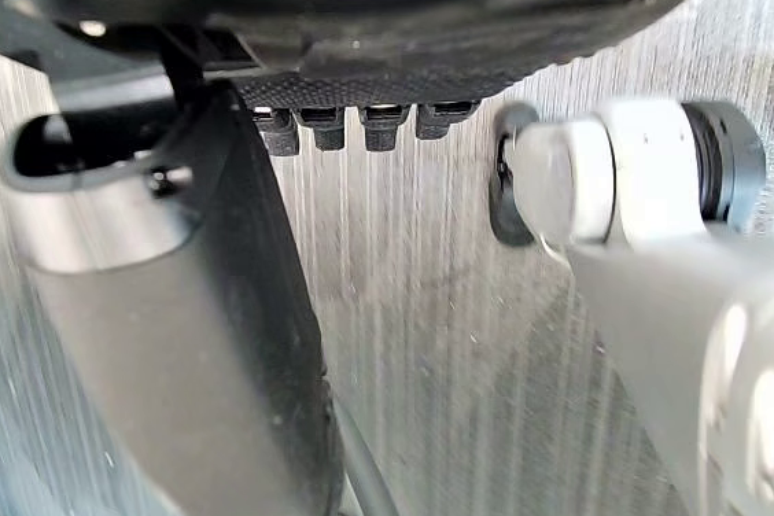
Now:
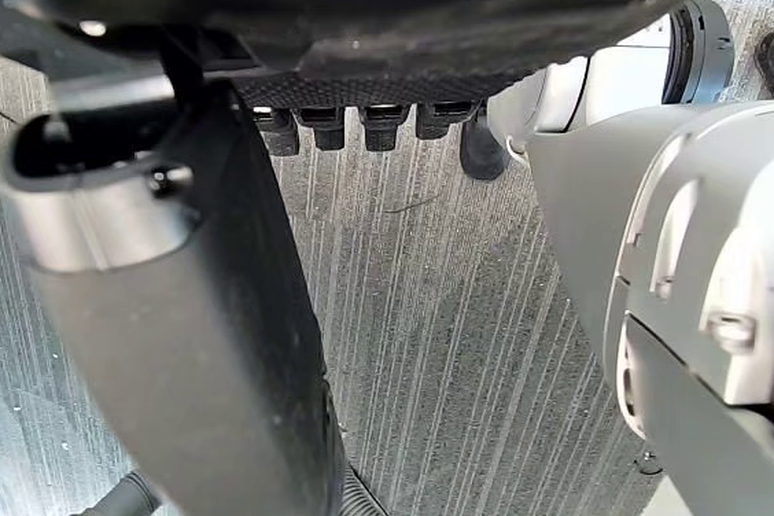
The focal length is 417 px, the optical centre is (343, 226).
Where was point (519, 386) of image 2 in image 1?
[594, 461]
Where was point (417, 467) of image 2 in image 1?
out of view
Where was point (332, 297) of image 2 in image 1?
[379, 378]
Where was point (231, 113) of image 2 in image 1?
on the gripper
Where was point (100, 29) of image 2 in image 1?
on the gripper
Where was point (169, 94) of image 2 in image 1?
on the gripper
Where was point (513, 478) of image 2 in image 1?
out of view
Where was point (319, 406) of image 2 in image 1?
on the gripper
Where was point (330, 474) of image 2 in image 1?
on the gripper
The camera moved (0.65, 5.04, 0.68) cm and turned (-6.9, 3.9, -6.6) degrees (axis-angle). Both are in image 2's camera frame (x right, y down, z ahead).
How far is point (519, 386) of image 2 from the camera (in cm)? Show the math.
Same point in image 1: (594, 461)
Lens distortion: small
Without the rotation = (594, 461) rotated by (6.9, -3.9, 6.6) degrees = (521, 415)
Disparity in y = 415 − 386 = 29 px
Pixels from centre = 415 − 226 = 189 px
Depth = (focal length × move down − pixels from centre × move ahead) ÷ disparity = (417 × 5.04 − 189 × 0.68) ÷ 29 = (2101.68 − 128.52) ÷ 29 = 1973.16 ÷ 29 = 68.0 cm
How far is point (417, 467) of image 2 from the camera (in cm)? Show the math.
Same point in image 1: out of view, so can't triangulate
Depth ≈ 79.1 cm
